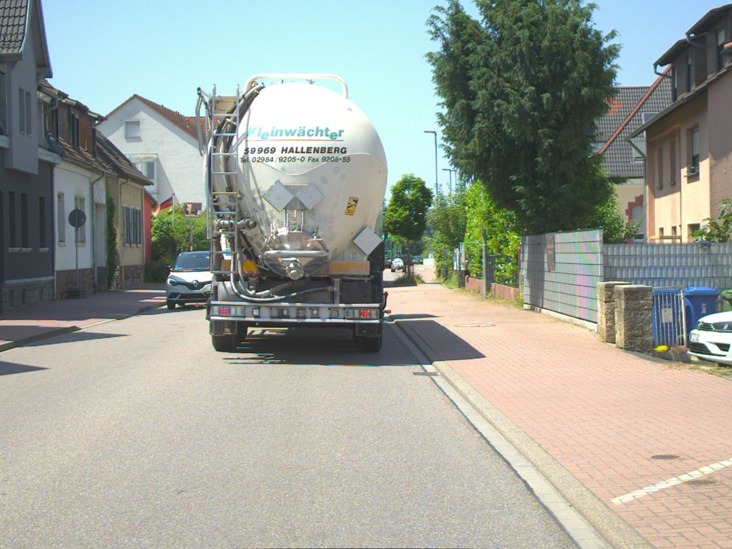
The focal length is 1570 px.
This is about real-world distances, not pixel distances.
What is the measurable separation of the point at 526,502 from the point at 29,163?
33.7 metres

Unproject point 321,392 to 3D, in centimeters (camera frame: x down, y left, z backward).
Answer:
(125, 47, -1670)

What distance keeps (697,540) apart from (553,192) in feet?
87.1

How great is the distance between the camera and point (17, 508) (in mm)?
9119

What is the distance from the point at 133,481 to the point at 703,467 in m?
3.78

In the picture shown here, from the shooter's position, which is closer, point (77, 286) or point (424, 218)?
point (77, 286)

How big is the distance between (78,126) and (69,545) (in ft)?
153

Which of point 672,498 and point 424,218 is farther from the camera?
point 424,218

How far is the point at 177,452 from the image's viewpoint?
1166 cm

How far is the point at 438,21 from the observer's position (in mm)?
34535

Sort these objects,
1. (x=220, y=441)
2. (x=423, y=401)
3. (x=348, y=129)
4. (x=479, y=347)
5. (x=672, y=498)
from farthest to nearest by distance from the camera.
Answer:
1. (x=479, y=347)
2. (x=348, y=129)
3. (x=423, y=401)
4. (x=220, y=441)
5. (x=672, y=498)

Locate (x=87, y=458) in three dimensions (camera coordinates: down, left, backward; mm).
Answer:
(1317, 2012, -11301)

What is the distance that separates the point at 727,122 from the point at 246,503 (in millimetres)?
34271

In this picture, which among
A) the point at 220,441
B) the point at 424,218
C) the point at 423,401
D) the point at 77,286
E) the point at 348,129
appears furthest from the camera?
the point at 424,218

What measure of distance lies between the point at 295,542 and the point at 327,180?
12.5m

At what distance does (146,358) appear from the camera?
2186 centimetres

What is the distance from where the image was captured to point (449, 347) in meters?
24.3

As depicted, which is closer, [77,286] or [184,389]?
[184,389]

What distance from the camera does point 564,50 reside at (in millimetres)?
32728

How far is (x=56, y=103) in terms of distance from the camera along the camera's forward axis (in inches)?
1875

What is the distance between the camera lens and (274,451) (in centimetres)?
1175

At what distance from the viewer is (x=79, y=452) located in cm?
1169

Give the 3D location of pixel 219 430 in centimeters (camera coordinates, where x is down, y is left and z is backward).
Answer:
(129, 123, -1309)
